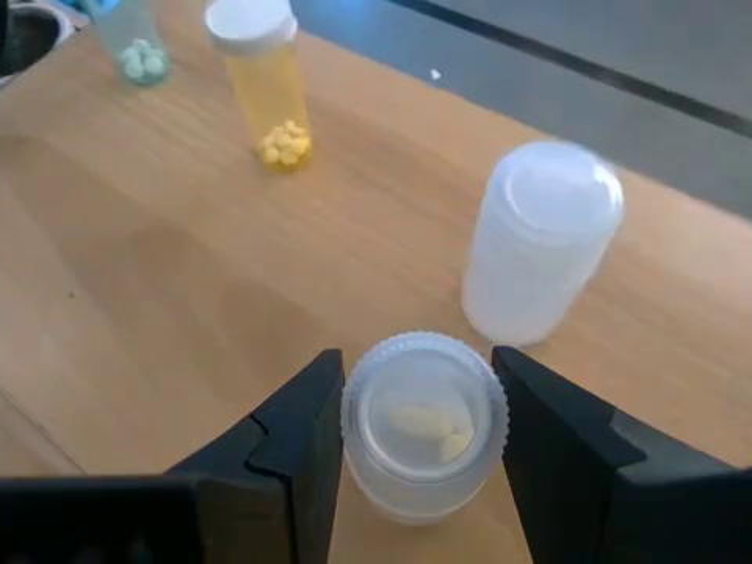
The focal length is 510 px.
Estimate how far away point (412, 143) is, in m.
0.204
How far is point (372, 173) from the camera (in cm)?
19.7
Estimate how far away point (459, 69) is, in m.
1.650
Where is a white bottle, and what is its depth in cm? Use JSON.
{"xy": [538, 237], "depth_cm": 11.6}
